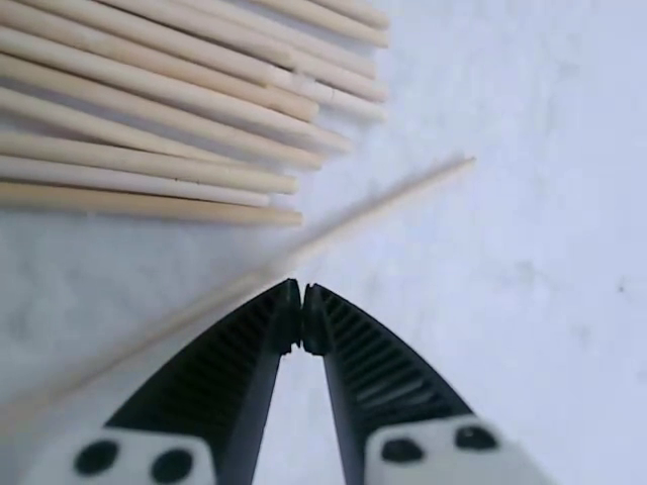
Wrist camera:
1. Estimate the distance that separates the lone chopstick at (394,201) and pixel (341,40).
Roughly 2.7 in.
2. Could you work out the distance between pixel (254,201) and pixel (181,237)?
approx 1.1 in
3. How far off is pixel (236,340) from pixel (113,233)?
The distance is about 2.7 in.
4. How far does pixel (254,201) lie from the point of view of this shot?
Close to 6.5 in.
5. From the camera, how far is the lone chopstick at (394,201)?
7.4 in, roughly.
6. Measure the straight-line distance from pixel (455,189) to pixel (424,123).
It's about 1.2 in.
